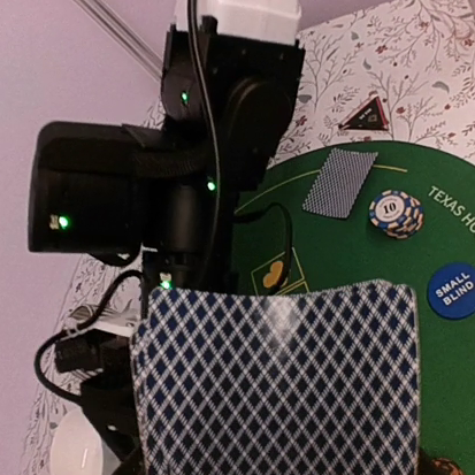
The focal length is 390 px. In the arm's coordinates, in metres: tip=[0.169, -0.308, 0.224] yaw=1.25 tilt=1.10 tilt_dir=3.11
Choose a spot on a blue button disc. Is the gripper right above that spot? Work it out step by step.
Blue button disc: at (457, 288)
Where the gripper would land: (279, 446)
Offset right in the picture ~ 0.045 m
Offset up in the picture ~ 0.127 m
Picture right, in the arm's axes = (cos(yaw), sin(yaw)) = (cos(1.25), sin(1.25)) = (0.315, 0.949)
Picture up, in the arm's axes = (-sin(yaw), cos(yaw)) = (-0.949, 0.315)
Move = offset right * picture right + offset up * picture up = 0.045 * (0.315, 0.949) + 0.127 * (-0.949, 0.315) = (-0.106, 0.083) m
Target = tip + move = (0.169, -0.308) + (-0.106, 0.083) = (0.063, -0.225) m
Length of the move = sqrt((-0.106)**2 + 0.083**2) = 0.135 m
Lined up (within 0.02 m)? 0.135 >= 0.02, so no
